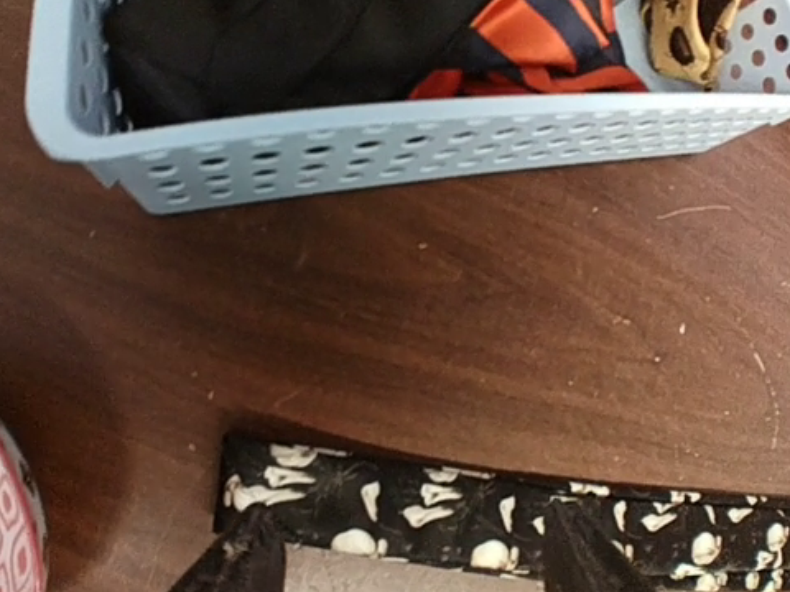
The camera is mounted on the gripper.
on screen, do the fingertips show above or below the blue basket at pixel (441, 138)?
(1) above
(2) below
2
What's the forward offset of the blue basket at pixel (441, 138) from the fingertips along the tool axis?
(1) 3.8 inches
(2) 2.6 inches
1
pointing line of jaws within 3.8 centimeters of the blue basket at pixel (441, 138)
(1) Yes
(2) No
2
